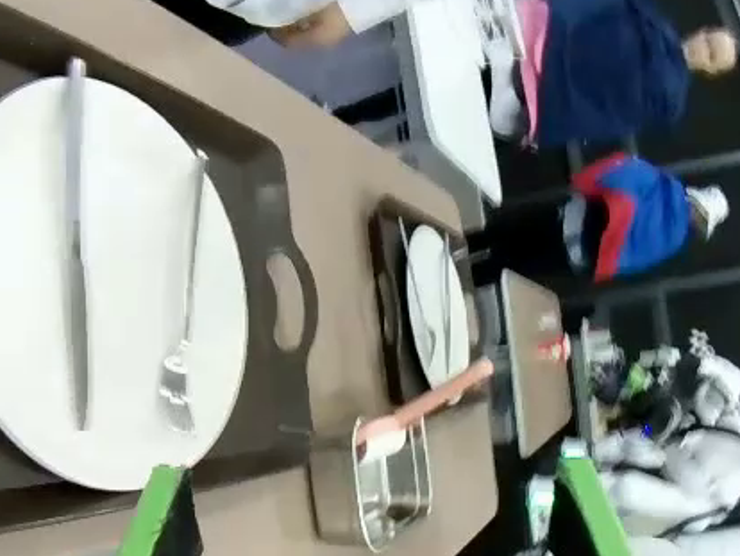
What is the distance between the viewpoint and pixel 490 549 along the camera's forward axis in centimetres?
199.3

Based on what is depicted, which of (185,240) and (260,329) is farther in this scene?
(260,329)

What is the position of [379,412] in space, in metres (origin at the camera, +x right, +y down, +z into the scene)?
(0.012, 0.156, 0.747)

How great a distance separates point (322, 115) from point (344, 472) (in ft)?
1.340

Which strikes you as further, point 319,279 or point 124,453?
point 319,279

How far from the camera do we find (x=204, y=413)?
1.421 feet

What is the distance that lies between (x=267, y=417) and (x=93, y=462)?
207 millimetres

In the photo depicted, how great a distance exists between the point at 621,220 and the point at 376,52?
1.729 metres

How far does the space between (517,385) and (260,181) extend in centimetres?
157.3

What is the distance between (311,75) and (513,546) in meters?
2.120

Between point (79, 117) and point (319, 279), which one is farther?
point (319, 279)

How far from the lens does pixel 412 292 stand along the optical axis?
2.850ft

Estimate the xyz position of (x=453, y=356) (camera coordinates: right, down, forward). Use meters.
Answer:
(0.133, 0.125, 1.023)

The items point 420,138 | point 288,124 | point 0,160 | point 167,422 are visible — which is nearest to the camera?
point 0,160

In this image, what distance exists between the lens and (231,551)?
456mm

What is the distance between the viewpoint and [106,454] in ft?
1.138

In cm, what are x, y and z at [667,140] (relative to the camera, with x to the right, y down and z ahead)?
(231.7, -108.4, 462.8)

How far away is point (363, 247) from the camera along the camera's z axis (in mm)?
783

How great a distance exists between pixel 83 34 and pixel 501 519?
193.3cm

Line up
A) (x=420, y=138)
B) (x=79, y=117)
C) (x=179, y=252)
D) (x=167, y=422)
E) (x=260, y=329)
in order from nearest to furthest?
(x=79, y=117) < (x=167, y=422) < (x=179, y=252) < (x=260, y=329) < (x=420, y=138)

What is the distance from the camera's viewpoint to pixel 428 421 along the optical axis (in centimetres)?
88.8

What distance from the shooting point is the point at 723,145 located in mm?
4420

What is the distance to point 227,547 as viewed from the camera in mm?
455
